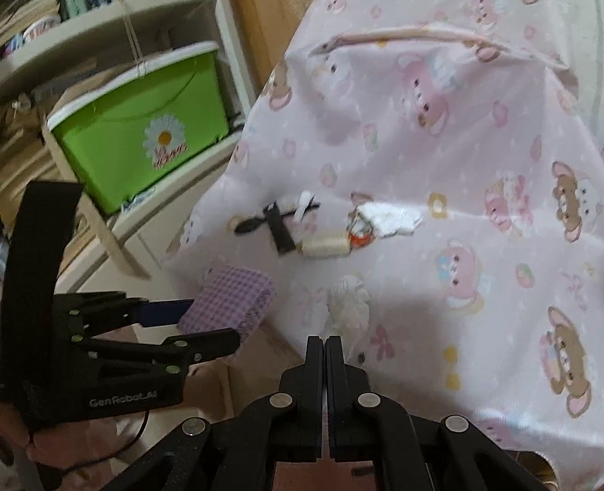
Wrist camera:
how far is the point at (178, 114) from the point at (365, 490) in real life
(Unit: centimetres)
Close to 89.4 cm.

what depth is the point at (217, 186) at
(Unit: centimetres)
I'd say 41.9 cm.

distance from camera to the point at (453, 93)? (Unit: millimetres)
Estimated at 214 mm.

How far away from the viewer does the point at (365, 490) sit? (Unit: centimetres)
Somewhere near 37.5 cm.

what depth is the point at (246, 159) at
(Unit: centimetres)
Maybe 37.7 cm.

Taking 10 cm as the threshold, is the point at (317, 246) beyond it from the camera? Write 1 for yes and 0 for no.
1

